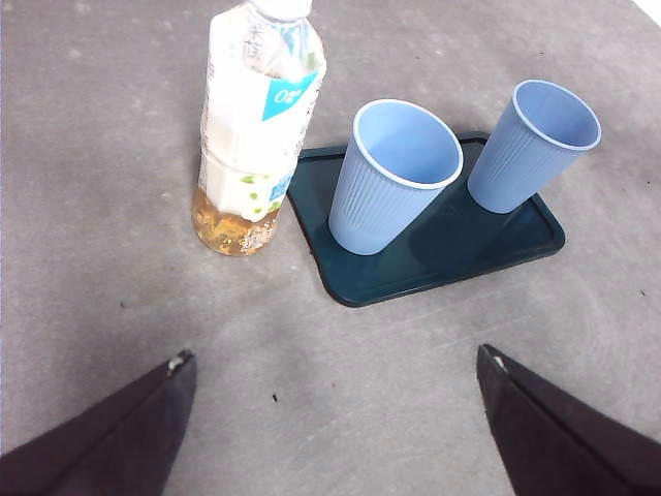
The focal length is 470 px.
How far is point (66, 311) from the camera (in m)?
0.312
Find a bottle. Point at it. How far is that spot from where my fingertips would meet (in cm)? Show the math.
Where the fingertips would meet: pixel (341, 361), depth ≈ 12.3 cm
Bottle: pixel (266, 62), depth ≈ 23.7 cm
Ahead = object depth - fingertip depth = 23.7 - 12.3 = 11.4 cm
Right of the fingertips ≈ -3.7 cm
Down from the fingertips ≈ -12.4 cm
Distance = sqrt(ahead^2 + right^2 + down^2) = sqrt(11.4^2 + (-3.7)^2 + (-12.4)^2) = 17.2 cm
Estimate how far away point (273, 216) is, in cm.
34.6
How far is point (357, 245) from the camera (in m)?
0.386
